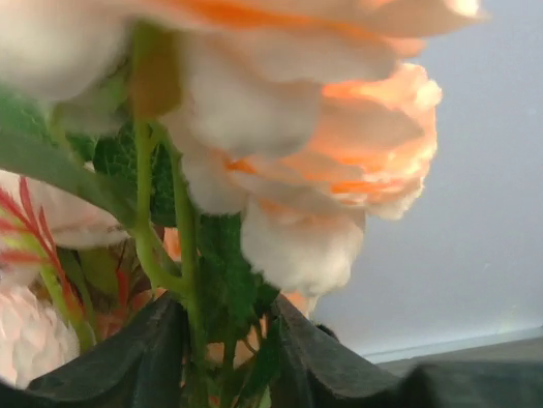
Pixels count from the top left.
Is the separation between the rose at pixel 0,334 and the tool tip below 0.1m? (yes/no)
yes
